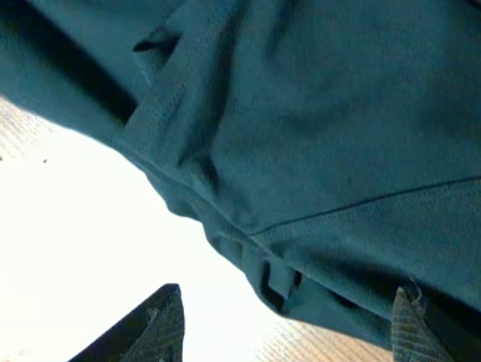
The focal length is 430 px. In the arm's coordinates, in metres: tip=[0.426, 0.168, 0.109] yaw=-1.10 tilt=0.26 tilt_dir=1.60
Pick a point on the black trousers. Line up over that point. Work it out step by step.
Black trousers: pixel (367, 108)
Where the gripper would land: (346, 163)
Gap right in the image ≈ 0.007 m
Gap up in the image ≈ 0.025 m
Image right, in the arm's axes = (cos(yaw), sin(yaw)) = (cos(-1.10), sin(-1.10)) = (0.454, -0.891)
Image up, in the arm's axes = (-sin(yaw), cos(yaw)) = (0.891, 0.454)
Move = gap right · image right + gap up · image up = 0.007 · (0.454, -0.891) + 0.025 · (0.891, 0.454) = (0.025, 0.005) m
Target = tip + move = (0.426, 0.168) + (0.025, 0.005) = (0.451, 0.173) m
Distance to move = √(0.025² + 0.005²) = 0.025 m
Lined up before moving (within 0.02 m)? 0.025 ≥ 0.02, so no
